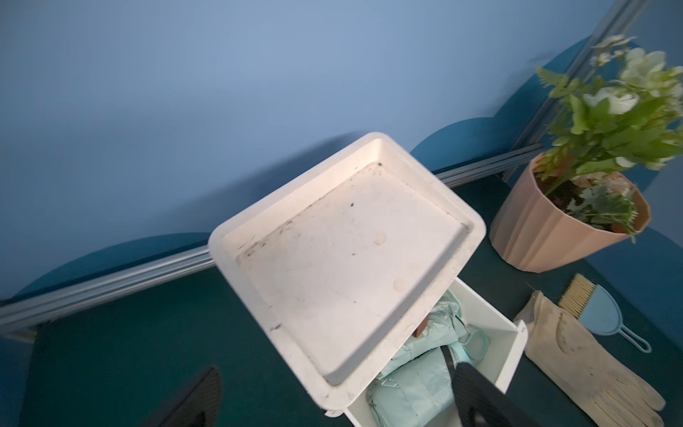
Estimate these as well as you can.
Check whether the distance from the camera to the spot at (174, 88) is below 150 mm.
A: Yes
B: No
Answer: B: No
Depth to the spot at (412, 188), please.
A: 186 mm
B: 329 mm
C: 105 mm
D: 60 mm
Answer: B: 329 mm
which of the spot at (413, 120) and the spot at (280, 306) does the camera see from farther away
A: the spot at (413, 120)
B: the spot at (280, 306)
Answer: A: the spot at (413, 120)
